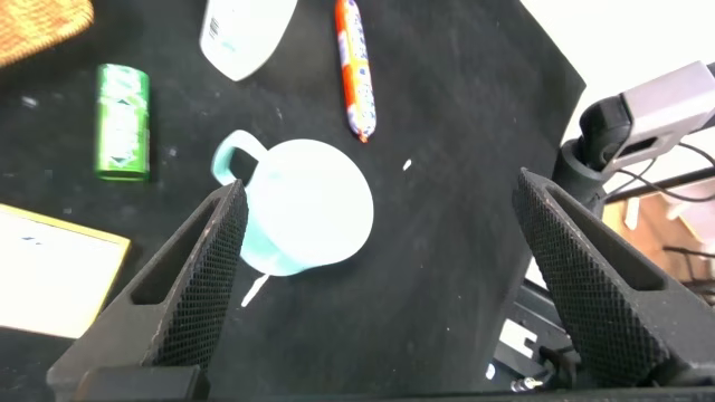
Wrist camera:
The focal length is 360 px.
Prompt: Camera-to-spot at <353, 112> range (inches)? Round it.
Response: I'd say 14 in.

Prompt: I want to know how far the spot at <205, 238> is from the mug @ <307, 218>. [inches] Round it.
Response: Approximately 5 in.

Prompt: Which of the mug @ <307, 218> or the spot at <267, 37> is the shorter distance from the camera?
Response: Going with the mug @ <307, 218>.

Prompt: Give me the range from the camera to the spot at <205, 238>. [inches] Round it.
Response: Around 4 in.

